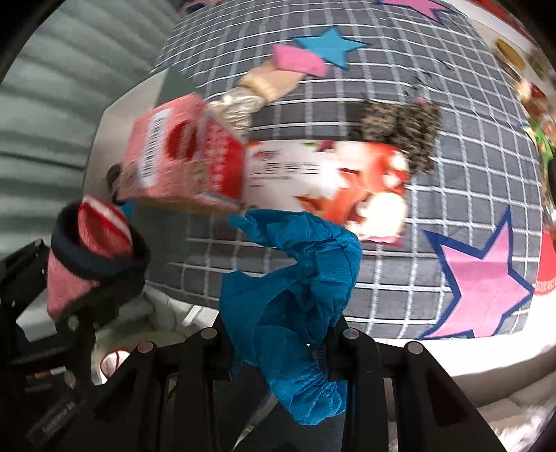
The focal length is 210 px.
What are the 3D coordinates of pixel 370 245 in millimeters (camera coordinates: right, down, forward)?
(99, 9, 220)

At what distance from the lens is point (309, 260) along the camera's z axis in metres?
0.089

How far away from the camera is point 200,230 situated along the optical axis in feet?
0.926

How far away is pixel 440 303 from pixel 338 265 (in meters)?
0.205

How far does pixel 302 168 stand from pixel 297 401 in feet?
0.559

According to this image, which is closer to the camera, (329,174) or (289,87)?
(329,174)

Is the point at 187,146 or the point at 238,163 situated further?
the point at 238,163

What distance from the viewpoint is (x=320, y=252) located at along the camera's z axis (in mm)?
88

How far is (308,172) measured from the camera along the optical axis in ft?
0.588

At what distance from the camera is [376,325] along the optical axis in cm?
21.1

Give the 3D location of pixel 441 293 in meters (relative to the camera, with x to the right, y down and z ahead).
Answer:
(0.188, 0.065, 0.192)

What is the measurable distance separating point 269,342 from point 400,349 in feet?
0.176

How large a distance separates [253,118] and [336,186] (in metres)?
0.175

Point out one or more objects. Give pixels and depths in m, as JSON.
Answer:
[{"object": "crumpled blue cloth", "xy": [298, 296], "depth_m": 0.083}, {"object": "beige sock", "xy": [267, 83], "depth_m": 0.222}, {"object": "red-and-white printed bag", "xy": [326, 187], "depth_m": 0.175}, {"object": "leopard-print cloth", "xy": [396, 128], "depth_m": 0.180}]

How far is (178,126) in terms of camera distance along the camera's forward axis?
4.68 inches

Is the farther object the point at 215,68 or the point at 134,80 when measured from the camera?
the point at 134,80

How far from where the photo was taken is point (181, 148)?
118 millimetres

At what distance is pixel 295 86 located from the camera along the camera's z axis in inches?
9.27
